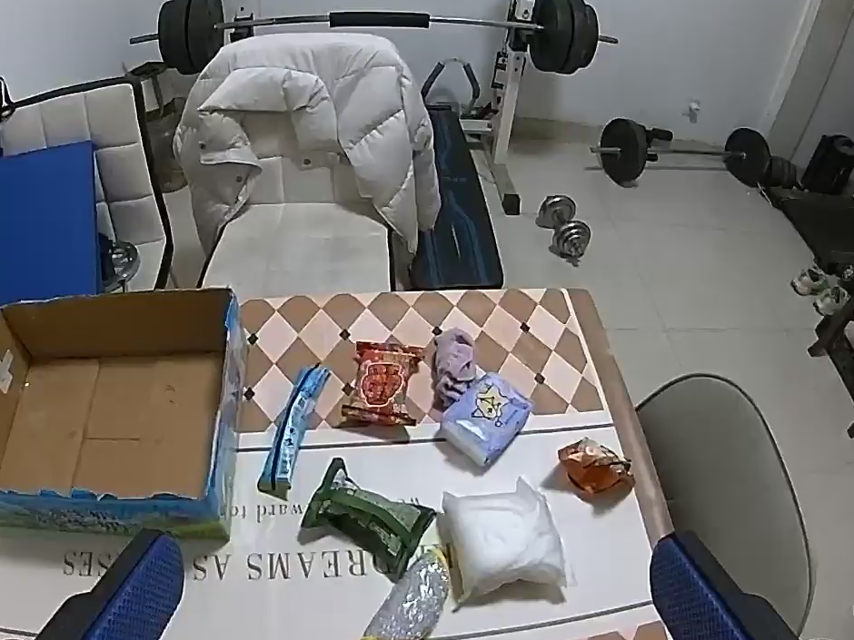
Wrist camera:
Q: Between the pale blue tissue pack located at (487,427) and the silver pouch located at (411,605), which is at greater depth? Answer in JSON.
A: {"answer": "pale blue tissue pack"}
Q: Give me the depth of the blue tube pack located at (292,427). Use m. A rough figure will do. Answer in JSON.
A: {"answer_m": 0.61}
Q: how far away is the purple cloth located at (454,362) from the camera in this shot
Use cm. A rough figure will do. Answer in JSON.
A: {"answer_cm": 65}
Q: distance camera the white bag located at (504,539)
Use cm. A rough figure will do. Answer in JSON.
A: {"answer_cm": 51}
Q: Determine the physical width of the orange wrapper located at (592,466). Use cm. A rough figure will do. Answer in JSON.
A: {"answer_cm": 7}
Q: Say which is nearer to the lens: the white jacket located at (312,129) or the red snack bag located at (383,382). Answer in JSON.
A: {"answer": "red snack bag"}
